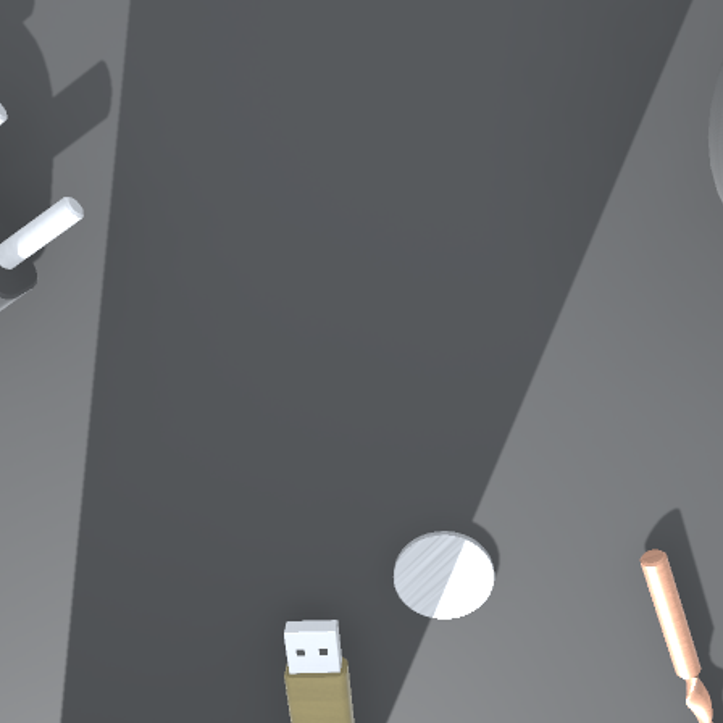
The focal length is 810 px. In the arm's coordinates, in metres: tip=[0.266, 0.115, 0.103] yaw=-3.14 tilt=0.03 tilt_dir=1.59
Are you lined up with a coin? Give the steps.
Coin: at (444, 575)
Spot straight below the gripper: (386, 335)
Error right in the picture ≈ 0.011 m
Error up in the picture ≈ -0.056 m
Picture right, in the arm's axes = (cos(yaw), sin(yaw)) = (cos(-3.14), sin(-3.14)) = (-1.000, -0.002)
Picture up, in the arm's axes = (-sin(yaw), cos(yaw)) = (0.002, -1.000)
Move = error right · picture right + error up · picture up = 0.011 · (-1.000, -0.002) + (-0.056) · (0.002, -1.000) = (-0.011, 0.056) m
Target = tip + move = (0.266, 0.115) + (-0.011, 0.056) = (0.255, 0.171) m
Distance to move = √((-0.011)² + 0.056²) = 0.057 m
Lined up (within 0.02 m)? 0.057 ≥ 0.02, so no
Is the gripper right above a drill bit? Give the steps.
Drill bit: at (686, 662)
Spot straight below the gripper: (386, 335)
Error right in the picture ≈ 0.067 m
Error up in the picture ≈ -0.078 m
Picture right, in the arm's axes = (cos(yaw), sin(yaw)) = (cos(-3.14), sin(-3.14)) = (-1.000, -0.002)
Picture up, in the arm's axes = (-sin(yaw), cos(yaw)) = (0.002, -1.000)
Move = error right · picture right + error up · picture up = 0.067 · (-1.000, -0.002) + (-0.078) · (0.002, -1.000) = (-0.067, 0.078) m
Target = tip + move = (0.266, 0.115) + (-0.067, 0.078) = (0.199, 0.193) m
Distance to move = √((-0.067)² + 0.078²) = 0.103 m
Lined up (within 0.02 m)? 0.103 ≥ 0.02, so no
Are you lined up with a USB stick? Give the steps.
USB stick: at (320, 699)
Spot straight below the gripper: (386, 335)
Error right in the picture ≈ -0.018 m
Error up in the picture ≈ -0.087 m
Picture right, in the arm's axes = (cos(yaw), sin(yaw)) = (cos(-3.14), sin(-3.14)) = (-1.000, -0.002)
Picture up, in the arm's axes = (-sin(yaw), cos(yaw)) = (0.002, -1.000)
Move = error right · picture right + error up · picture up = -0.018 · (-1.000, -0.002) + (-0.087) · (0.002, -1.000) = (0.018, 0.087) m
Target = tip + move = (0.266, 0.115) + (0.018, 0.087) = (0.284, 0.202) m
Distance to move = √(0.018² + 0.087²) = 0.089 m
Lined up (within 0.02 m)? 0.089 ≥ 0.02, so no
